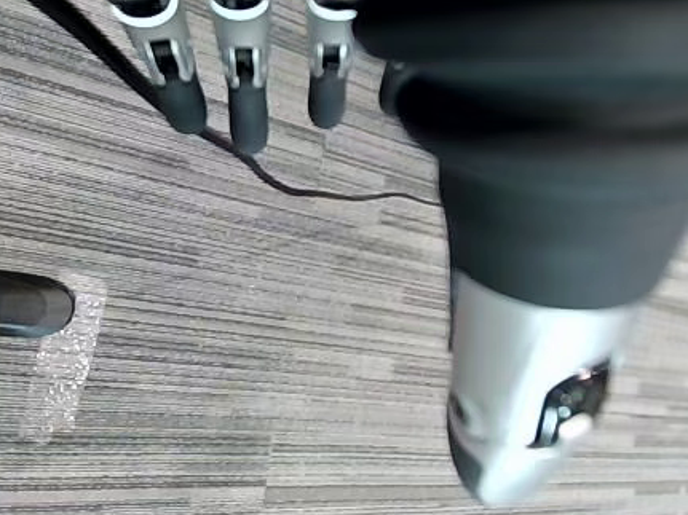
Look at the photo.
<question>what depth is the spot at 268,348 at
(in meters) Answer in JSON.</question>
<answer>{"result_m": 0.652}</answer>
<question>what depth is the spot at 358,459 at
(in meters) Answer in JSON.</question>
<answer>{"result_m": 0.731}</answer>
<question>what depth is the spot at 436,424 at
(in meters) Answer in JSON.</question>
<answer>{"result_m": 0.801}</answer>
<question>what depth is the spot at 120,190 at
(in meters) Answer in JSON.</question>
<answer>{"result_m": 0.546}</answer>
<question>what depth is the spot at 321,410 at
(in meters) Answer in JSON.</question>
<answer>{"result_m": 0.697}</answer>
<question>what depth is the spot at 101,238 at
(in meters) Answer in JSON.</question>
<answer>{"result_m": 0.540}</answer>
